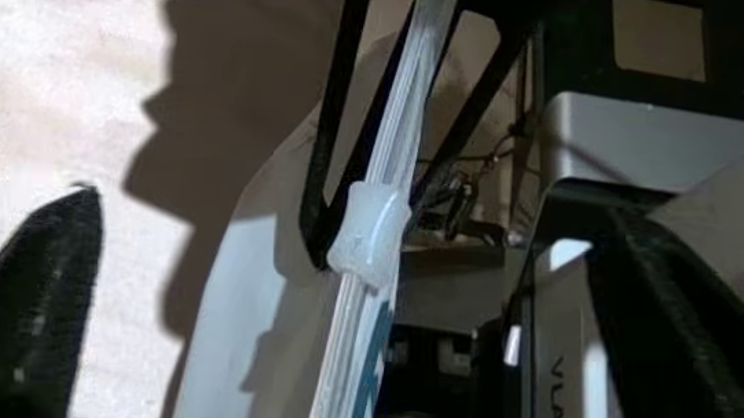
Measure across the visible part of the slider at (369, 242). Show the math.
Real span ≈ 1.2 cm
Opposite edges: (357, 278), (389, 185)
Span in pixels = √((389 − 357)² + (278 − 185)²) = 98 px
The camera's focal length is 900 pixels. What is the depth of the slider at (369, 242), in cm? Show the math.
Depth = focal length × real span ÷ span in pixels = 900 × 1.2 ÷ 98 = 11.0 cm
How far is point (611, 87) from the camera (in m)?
0.484
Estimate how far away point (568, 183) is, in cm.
46.1
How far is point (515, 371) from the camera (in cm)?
46.7
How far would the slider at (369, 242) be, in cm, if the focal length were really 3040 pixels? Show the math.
Depth = focal length × real span ÷ span in pixels = 3040 × 1.2 ÷ 98 = 37.2 cm
